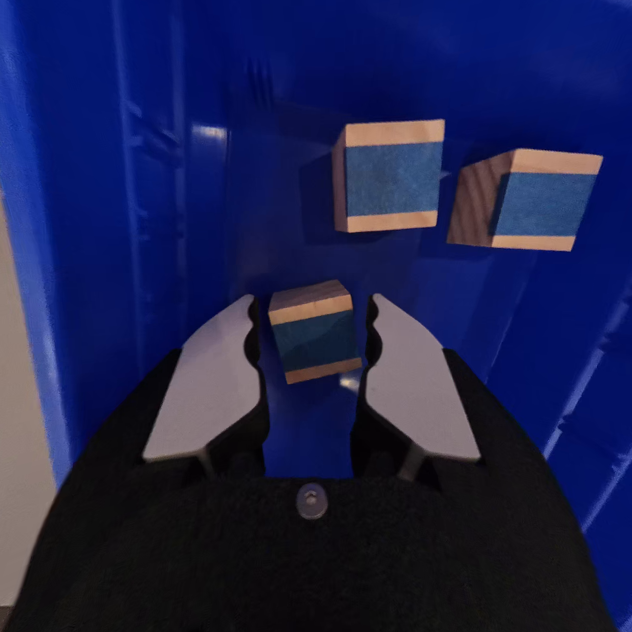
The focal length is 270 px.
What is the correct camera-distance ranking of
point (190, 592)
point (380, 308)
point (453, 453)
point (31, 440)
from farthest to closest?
point (31, 440), point (380, 308), point (453, 453), point (190, 592)

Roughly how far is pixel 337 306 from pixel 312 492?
8.0 cm

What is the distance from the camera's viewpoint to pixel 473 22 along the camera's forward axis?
76 millimetres

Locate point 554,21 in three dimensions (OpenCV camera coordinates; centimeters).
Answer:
(6.5, -8.0, 7.2)

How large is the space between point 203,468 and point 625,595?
7.27 inches

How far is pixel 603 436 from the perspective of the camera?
0.123 metres

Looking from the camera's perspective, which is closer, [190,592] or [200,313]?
[190,592]

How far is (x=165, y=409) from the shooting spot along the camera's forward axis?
70 mm

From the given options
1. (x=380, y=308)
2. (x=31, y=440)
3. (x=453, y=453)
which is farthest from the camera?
(x=31, y=440)

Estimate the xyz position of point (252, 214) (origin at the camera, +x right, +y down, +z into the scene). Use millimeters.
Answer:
(-34, -54, 142)

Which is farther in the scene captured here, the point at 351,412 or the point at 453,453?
the point at 351,412

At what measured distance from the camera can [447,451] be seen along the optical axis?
61 millimetres

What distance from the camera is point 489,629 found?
36mm

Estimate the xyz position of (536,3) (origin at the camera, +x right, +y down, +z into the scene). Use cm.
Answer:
(5.7, -8.1, 6.9)

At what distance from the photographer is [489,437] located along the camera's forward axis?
0.209ft

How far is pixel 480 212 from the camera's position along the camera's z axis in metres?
0.127

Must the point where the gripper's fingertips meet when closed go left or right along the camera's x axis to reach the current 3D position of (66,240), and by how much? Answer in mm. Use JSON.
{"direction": "left", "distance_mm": 48}

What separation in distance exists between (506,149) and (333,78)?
0.326 feet

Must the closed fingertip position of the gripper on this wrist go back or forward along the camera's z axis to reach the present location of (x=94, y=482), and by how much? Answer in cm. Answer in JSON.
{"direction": "back", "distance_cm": 8.8}

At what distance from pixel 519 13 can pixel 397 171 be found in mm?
47

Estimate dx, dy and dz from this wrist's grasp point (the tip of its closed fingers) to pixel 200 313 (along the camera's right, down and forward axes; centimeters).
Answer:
(-5.2, 0.8, -2.1)

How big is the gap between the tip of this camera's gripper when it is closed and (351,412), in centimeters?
9.4

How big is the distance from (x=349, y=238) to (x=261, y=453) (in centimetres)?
15.6

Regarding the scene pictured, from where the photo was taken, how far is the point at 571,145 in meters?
0.130

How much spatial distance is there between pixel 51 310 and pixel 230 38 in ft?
0.352

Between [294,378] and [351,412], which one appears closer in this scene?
[294,378]

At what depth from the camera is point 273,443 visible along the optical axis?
19.1 cm
